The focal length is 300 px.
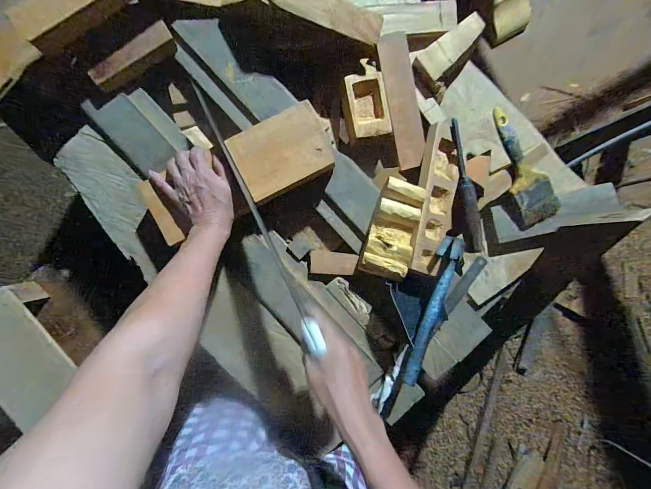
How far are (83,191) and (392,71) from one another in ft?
1.814

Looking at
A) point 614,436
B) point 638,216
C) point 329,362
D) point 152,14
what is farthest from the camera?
point 614,436

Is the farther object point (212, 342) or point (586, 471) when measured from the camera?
point (586, 471)

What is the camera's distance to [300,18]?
1.458 ft

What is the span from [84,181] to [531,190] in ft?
2.479

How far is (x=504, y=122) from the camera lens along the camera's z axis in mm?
495

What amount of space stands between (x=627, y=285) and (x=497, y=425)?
0.831m

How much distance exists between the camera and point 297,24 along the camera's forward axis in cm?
44.8

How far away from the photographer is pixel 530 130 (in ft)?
1.775

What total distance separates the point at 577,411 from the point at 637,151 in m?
1.203

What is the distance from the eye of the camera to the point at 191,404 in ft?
1.923

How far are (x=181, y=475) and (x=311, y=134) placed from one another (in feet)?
1.575

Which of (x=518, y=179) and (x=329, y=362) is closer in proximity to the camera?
(x=329, y=362)

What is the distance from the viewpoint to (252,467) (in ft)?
1.165

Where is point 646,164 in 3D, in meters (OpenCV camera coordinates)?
(1.564, -0.388, 1.440)

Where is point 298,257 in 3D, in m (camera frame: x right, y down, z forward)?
(-0.045, 0.021, 0.498)

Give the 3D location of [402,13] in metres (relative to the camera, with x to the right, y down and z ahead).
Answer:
(0.140, -0.422, 0.540)

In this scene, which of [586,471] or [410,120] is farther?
[586,471]

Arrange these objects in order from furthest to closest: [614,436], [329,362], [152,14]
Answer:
[614,436] → [152,14] → [329,362]

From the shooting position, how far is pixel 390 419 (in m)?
0.508

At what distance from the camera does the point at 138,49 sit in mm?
466

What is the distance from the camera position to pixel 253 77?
1.603 ft

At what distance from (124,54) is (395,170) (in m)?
0.469
